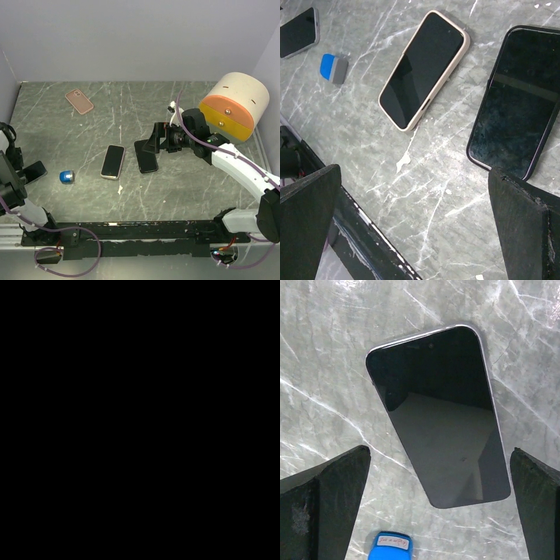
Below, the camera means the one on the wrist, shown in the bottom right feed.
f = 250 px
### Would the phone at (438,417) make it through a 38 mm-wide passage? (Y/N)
N.

